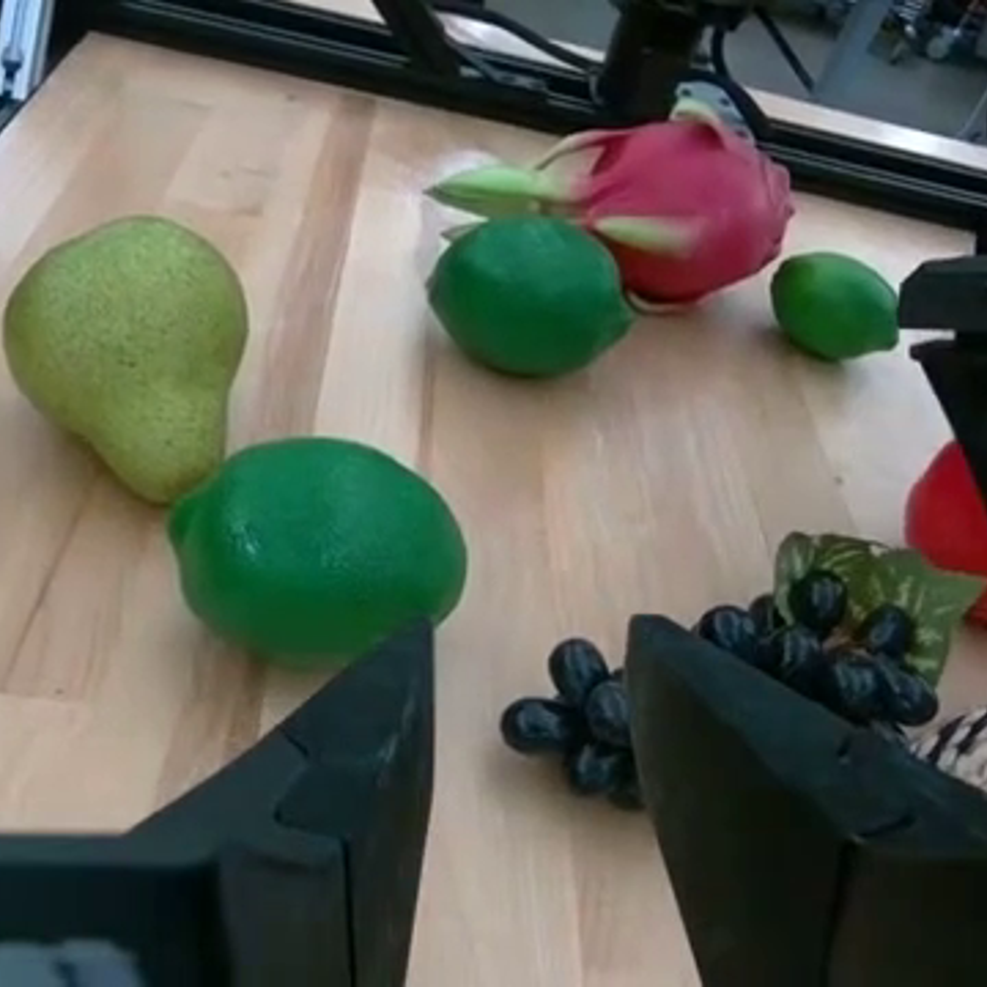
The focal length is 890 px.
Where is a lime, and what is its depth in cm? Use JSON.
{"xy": [527, 300], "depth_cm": 36.3}
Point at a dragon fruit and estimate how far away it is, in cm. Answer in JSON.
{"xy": [678, 196], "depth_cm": 41.2}
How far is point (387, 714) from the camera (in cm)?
7.7
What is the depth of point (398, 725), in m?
0.075
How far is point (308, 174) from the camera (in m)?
0.483
